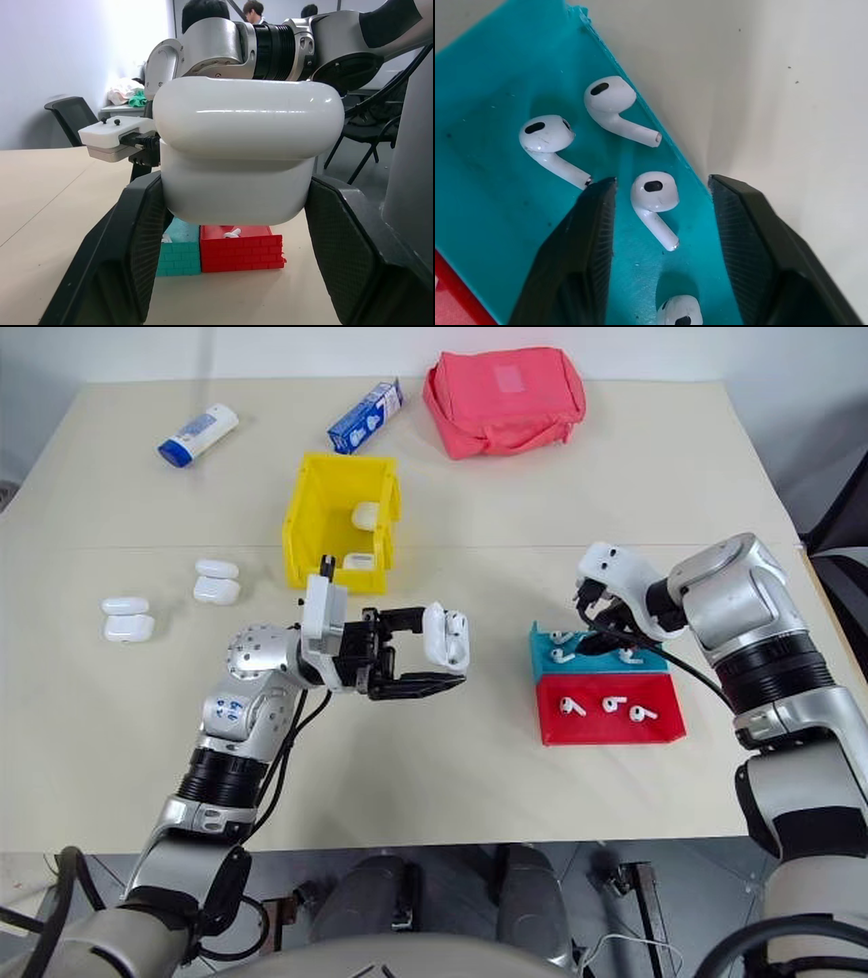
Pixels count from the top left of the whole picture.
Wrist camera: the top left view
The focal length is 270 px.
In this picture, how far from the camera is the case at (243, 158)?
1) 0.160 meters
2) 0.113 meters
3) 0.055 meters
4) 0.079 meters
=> 4) 0.079 meters
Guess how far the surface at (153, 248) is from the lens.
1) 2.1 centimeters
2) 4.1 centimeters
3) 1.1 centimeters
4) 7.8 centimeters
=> 4) 7.8 centimeters
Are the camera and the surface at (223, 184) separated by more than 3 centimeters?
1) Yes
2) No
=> 1) Yes
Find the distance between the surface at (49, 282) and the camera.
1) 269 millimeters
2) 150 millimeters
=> 1) 269 millimeters
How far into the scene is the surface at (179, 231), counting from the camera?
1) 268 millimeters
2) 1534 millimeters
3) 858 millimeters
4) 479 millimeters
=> 1) 268 millimeters
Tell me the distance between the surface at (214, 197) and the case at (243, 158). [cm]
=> 1.8 centimeters
